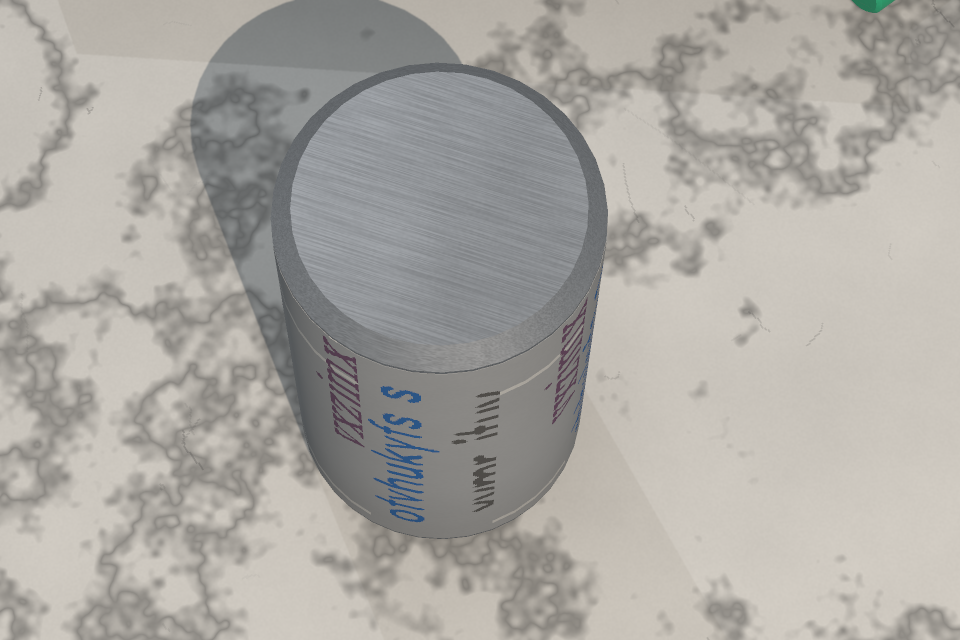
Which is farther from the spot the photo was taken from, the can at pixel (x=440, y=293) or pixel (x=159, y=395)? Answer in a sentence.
Pixel (x=159, y=395) lies farther out.
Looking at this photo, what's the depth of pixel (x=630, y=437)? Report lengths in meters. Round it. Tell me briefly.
About 0.61m.
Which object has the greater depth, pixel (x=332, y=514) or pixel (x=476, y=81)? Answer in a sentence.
That would be pixel (x=332, y=514).
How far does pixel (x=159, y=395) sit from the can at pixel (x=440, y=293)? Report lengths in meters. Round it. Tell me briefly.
~0.14m
